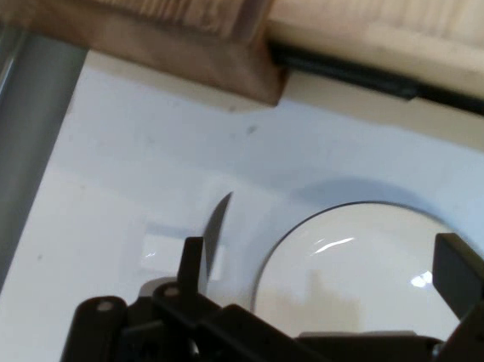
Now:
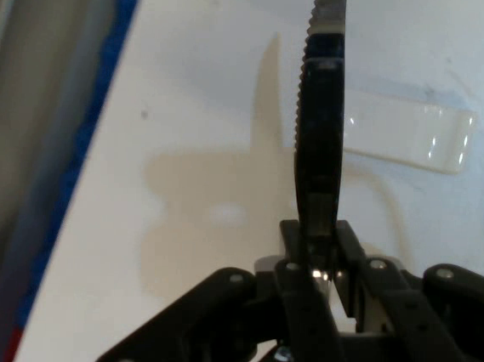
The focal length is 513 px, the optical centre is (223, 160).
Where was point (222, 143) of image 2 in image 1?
[83, 277]
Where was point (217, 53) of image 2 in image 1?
[80, 218]
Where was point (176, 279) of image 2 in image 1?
out of view
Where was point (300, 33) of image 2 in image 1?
[129, 204]
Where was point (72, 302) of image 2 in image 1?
out of view
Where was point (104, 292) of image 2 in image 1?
out of view
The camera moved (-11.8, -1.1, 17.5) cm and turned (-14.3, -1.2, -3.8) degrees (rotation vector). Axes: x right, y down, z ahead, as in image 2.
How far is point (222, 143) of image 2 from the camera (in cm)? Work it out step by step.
Same point in image 1: (83, 277)
Lens distortion: small
Corrected for the turn = (83, 277) rotated by (14.3, 1.2, 3.8) degrees = (94, 138)
Shift in x = 94 - 222 = -128 px
Pixels from centre = 94 - 223 = -129 px
Depth = (focal length × move right - pixels from centre × move ahead) / shift = (513 × (-11.8) - (-129) × 17.5) / (-128) = (-6053.4 - (-2257.5)) / (-128) = -3795.9 / (-128) = 29.7 cm
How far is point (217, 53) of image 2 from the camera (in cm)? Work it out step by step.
Same point in image 1: (80, 218)
Lens distortion: small
Corrected for the turn = (80, 218) rotated by (14.3, 1.2, 3.8) degrees = (92, 80)
Shift in x = 92 - 217 = -125 px
Pixels from centre = 92 - 223 = -131 px
Depth = (focal length × move right - pixels from centre × move ahead) / shift = (513 × (-11.8) - (-131) × 17.5) / (-125) = (-6053.4 - (-2292.5)) / (-125) = -3760.9 / (-125) = 30.1 cm
